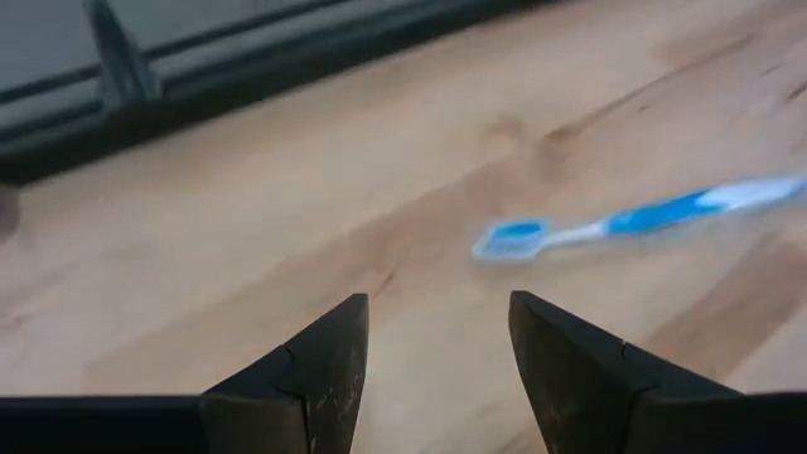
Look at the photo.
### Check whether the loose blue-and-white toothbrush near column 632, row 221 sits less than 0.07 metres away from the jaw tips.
nope

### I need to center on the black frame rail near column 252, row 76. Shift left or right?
The side of the gripper that the black frame rail near column 252, row 76 is on is the left.

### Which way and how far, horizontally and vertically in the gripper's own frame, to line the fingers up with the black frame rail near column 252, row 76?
In the gripper's own frame, pointing the fingers straight at the black frame rail near column 252, row 76 calls for a shift of 9.0 centimetres to the left and 5.9 centimetres up.

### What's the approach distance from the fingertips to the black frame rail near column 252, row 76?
The forward distance from the fingertips along the gripper's pointing direction to the black frame rail near column 252, row 76 is 12.8 centimetres.

